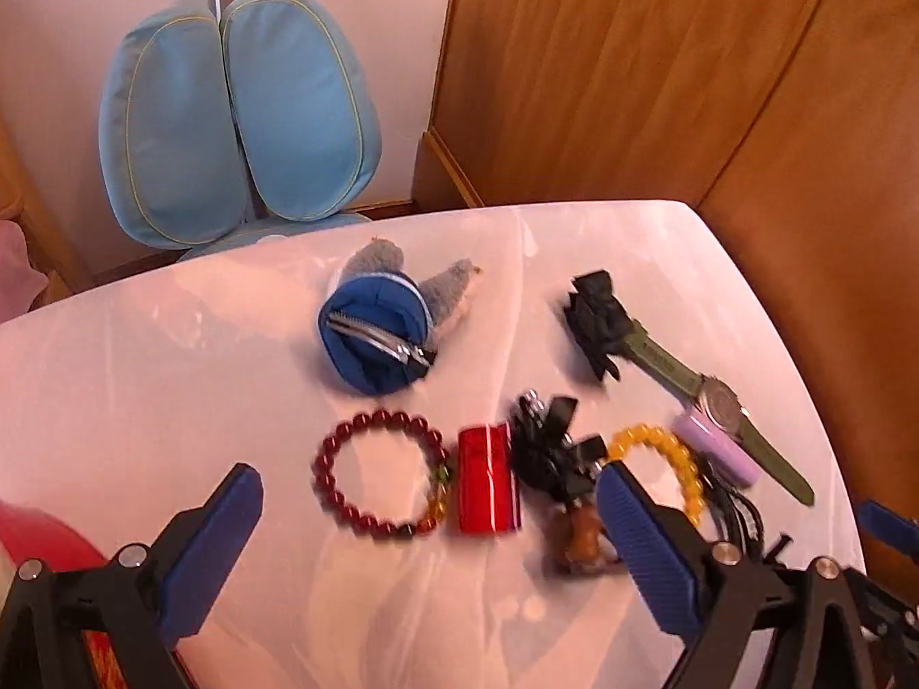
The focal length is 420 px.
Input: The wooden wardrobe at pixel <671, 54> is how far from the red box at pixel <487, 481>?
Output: Close to 48.3 cm.
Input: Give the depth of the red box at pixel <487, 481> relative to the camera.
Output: Estimated at 19.0 cm.
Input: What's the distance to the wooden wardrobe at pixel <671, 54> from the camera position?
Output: Its depth is about 32.1 cm.
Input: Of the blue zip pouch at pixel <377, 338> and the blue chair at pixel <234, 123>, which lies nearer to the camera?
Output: The blue zip pouch is nearer the lens.
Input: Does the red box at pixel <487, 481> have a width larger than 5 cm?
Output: No
